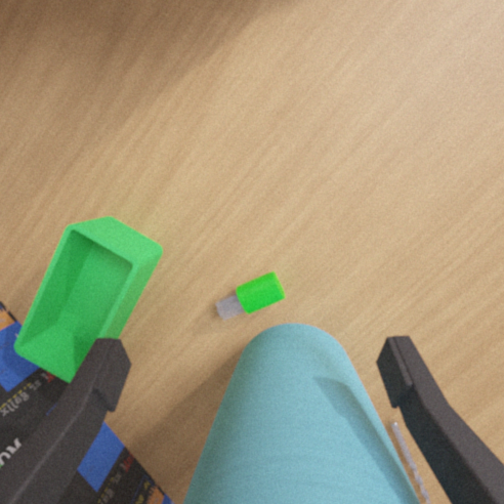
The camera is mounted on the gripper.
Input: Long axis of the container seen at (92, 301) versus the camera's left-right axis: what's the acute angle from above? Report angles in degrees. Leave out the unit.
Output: 60
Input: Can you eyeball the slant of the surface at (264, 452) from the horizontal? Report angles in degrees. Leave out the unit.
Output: 87
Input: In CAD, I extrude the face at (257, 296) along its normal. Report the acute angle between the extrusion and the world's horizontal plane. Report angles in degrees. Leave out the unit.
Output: 89
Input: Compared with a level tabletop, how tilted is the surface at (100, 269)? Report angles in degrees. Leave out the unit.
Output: 0
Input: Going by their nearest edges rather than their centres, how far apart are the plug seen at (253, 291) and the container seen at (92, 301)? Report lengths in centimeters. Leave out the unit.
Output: 4.3
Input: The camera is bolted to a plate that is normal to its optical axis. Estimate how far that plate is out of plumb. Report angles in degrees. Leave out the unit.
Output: 74
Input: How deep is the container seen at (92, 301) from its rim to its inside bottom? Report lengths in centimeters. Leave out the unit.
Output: 2.8
